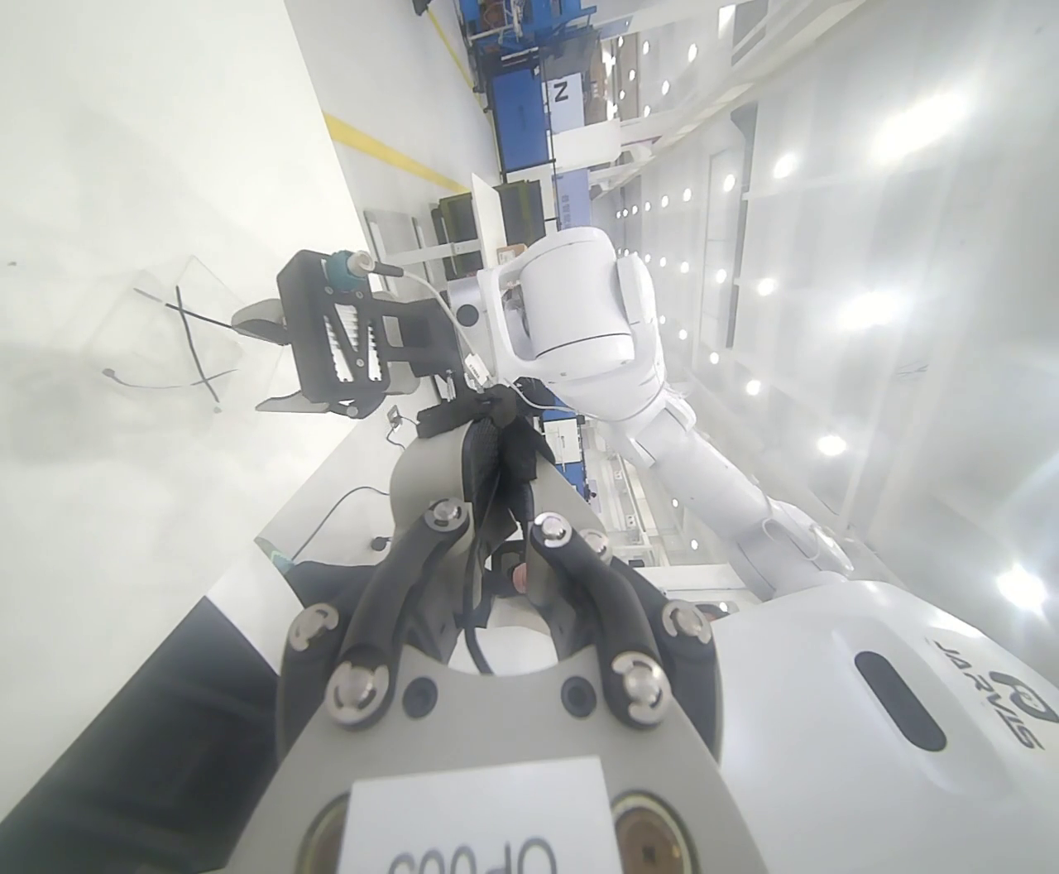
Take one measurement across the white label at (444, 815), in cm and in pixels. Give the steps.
True size ≈ 3.4 cm
Edge pixels: (347, 815), (610, 815)
Size in the image = 610 − 347 = 263 px
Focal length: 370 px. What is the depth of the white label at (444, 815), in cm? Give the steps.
Distance from the camera = focal length × true size / size in the image = 370 × 3.4 / 263 = 4.8 cm
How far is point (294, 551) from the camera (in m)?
1.21
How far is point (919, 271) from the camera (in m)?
3.23
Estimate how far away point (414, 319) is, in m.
0.26
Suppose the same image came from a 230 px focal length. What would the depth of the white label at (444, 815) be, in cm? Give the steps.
Distance from the camera = focal length × true size / size in the image = 230 × 3.4 / 263 = 3.0 cm
